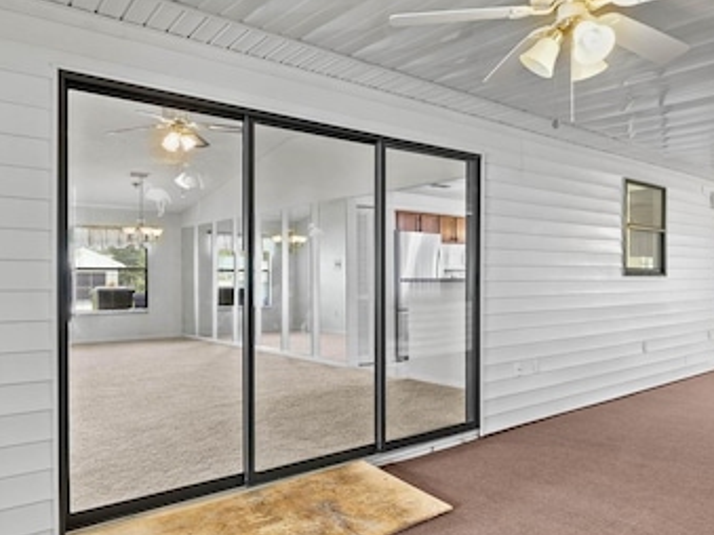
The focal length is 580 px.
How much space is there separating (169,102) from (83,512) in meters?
2.18

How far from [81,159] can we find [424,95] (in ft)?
7.63

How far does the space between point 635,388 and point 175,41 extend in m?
5.72

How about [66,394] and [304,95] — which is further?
[304,95]

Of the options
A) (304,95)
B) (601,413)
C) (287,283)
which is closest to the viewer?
(304,95)

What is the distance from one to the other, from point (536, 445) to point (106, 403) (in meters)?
3.93

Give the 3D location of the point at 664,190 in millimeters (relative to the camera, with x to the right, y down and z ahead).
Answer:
(3755, -929, 6779)

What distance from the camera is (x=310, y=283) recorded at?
821 centimetres

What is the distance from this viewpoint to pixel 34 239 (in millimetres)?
2831

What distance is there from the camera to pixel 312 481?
356 cm

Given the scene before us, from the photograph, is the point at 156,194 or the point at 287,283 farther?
the point at 287,283

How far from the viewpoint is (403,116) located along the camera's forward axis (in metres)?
4.24

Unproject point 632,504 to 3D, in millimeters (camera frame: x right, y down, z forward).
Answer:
(1624, 1388, 3240)

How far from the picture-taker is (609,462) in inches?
156

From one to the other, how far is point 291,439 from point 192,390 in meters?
2.00

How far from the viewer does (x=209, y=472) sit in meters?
3.75

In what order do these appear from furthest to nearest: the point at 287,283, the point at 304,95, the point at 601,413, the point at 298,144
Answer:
1. the point at 287,283
2. the point at 298,144
3. the point at 601,413
4. the point at 304,95

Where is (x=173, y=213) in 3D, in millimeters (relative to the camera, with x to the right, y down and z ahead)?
(-2520, -741, 8353)

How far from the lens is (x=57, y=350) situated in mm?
2863

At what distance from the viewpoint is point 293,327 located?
8.54 meters

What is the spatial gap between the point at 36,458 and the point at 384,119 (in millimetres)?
2897

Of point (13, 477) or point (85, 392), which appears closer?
point (13, 477)

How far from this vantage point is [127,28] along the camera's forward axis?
313cm
